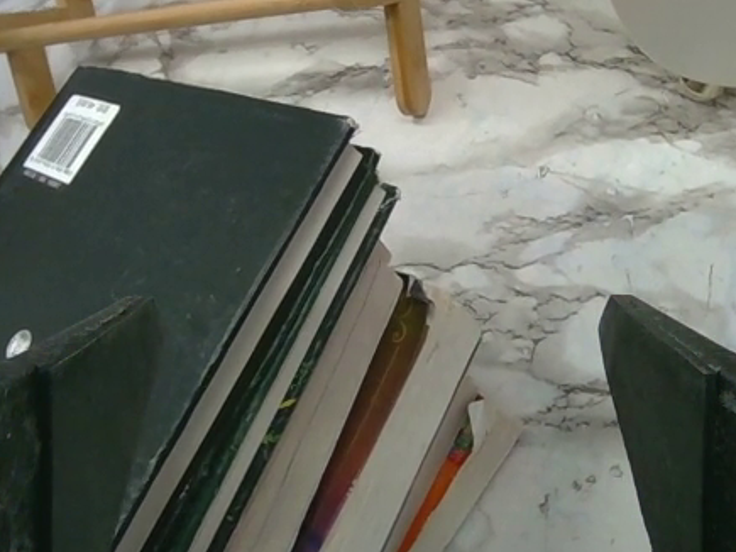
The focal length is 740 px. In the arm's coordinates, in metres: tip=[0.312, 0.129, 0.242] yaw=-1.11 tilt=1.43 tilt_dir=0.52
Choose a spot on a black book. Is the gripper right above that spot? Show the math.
Black book: at (173, 187)
Where the gripper would land: (586, 497)
Error right in the picture: about -0.071 m
Error up in the picture: about 0.057 m
Picture right, in the arm's axes = (cos(yaw), sin(yaw)) = (cos(-1.11), sin(-1.11)) = (0.445, -0.896)
Picture up, in the arm's axes = (-sin(yaw), cos(yaw)) = (0.896, 0.445)
Move = error right * picture right + error up * picture up = -0.071 * (0.445, -0.896) + 0.057 * (0.896, 0.445) = (0.019, 0.089) m
Goal = tip + move = (0.312, 0.129) + (0.019, 0.089) = (0.331, 0.218) m
Distance to move = sqrt(0.019^2 + 0.089^2) = 0.091 m
Lined up (within 0.02 m)? 0.091 >= 0.02, so no
